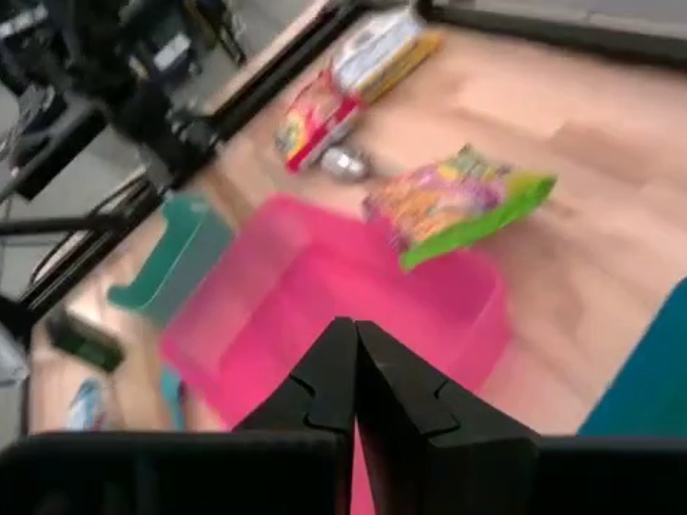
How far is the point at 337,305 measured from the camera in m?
0.425

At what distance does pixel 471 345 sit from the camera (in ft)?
0.932

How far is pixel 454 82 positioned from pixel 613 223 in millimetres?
255

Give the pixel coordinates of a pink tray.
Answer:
[327, 309]

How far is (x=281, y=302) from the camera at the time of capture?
1.513 ft

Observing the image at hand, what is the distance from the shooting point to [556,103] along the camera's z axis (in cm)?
43.2

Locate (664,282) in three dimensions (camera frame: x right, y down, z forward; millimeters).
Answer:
(202, 16, 305)

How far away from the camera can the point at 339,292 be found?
1.412ft

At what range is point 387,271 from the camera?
1.370 ft

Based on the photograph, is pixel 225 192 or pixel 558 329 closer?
pixel 558 329

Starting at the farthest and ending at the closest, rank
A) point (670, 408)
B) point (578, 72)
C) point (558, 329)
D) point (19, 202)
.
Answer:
point (19, 202) → point (578, 72) → point (558, 329) → point (670, 408)

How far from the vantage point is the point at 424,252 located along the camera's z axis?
313 millimetres

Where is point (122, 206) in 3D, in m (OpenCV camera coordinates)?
(-0.352, -0.081, 0.720)

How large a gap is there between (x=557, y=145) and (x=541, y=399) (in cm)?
21.9

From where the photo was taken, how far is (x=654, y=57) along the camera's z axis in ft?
1.305

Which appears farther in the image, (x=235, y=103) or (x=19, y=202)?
(x=19, y=202)

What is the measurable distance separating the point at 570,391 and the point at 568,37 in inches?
13.25

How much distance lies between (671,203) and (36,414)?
0.695 m
